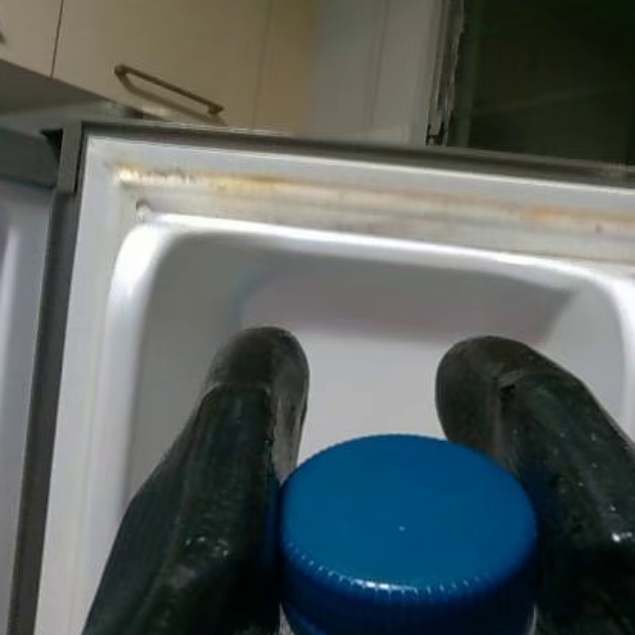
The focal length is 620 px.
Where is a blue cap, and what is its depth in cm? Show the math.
Location: (409, 533)
Edges: (283, 558), (534, 558)
Apparent size = 534 − 283 = 251 px
True size ≈ 2.5 cm
Distance = focal length × true size / apparent size = 620 × 2.5 / 251 = 6.2 cm
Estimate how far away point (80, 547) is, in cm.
20.0
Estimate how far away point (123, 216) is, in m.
0.22
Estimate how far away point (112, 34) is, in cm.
89.5
